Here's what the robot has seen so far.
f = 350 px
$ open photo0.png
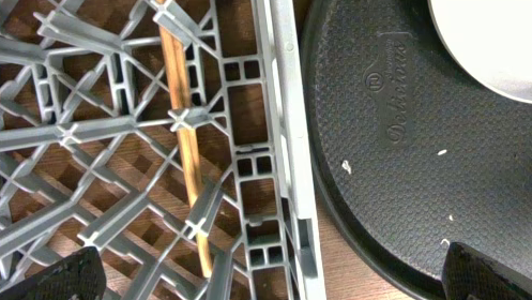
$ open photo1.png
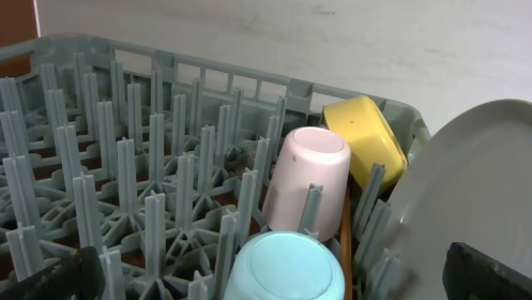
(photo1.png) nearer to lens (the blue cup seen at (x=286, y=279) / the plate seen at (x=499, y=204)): The blue cup.
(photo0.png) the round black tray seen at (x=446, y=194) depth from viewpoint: 27.0 cm.
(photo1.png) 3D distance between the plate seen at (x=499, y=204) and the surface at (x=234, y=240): 17.3 cm.
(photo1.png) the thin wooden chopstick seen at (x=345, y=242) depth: 31.8 cm.
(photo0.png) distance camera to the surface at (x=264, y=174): 25.2 cm.
